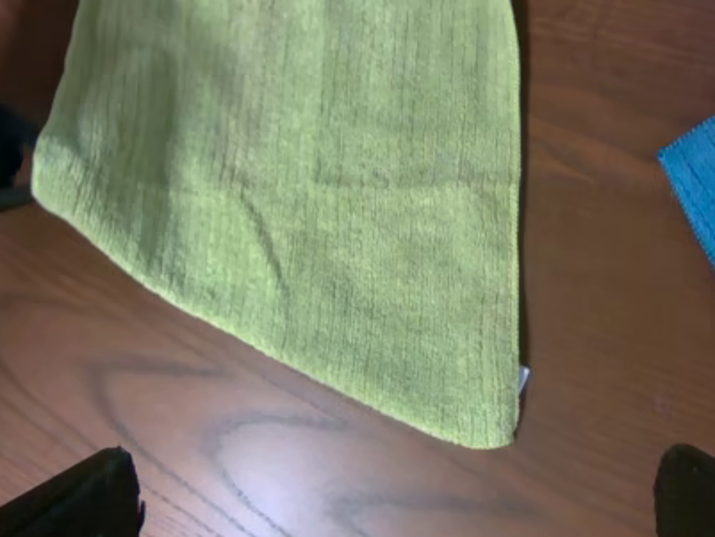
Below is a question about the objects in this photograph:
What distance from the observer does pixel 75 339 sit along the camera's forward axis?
0.402 metres

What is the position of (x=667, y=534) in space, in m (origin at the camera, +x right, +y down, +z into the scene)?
(0.050, 0.043, 0.089)

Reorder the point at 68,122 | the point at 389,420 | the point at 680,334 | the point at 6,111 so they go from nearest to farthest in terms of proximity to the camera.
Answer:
the point at 680,334
the point at 389,420
the point at 6,111
the point at 68,122

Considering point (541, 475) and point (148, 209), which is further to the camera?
point (148, 209)

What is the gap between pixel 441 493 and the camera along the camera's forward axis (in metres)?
0.314

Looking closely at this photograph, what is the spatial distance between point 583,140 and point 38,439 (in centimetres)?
40.0

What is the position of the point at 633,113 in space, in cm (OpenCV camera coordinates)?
(15.5, -8.7, 31.7)

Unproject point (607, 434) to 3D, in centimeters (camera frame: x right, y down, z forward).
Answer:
(13.1, 8.7, 29.4)

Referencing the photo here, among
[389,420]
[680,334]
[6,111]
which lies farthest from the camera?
[6,111]

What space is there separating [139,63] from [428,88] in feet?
0.699

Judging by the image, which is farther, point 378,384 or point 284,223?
point 284,223

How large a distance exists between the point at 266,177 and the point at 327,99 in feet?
0.206

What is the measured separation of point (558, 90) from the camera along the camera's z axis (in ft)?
1.087

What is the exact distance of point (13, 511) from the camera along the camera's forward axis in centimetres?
7.2

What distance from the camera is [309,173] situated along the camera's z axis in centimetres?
36.6

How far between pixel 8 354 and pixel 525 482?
359mm

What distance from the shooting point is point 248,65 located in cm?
39.4

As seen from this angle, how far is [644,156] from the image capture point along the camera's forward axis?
12.25 inches

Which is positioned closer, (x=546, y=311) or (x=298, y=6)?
(x=546, y=311)

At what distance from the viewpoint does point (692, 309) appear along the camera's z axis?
29.2cm

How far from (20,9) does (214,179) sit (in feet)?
0.781

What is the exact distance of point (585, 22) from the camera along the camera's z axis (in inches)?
13.12

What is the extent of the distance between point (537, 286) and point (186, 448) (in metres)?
0.236
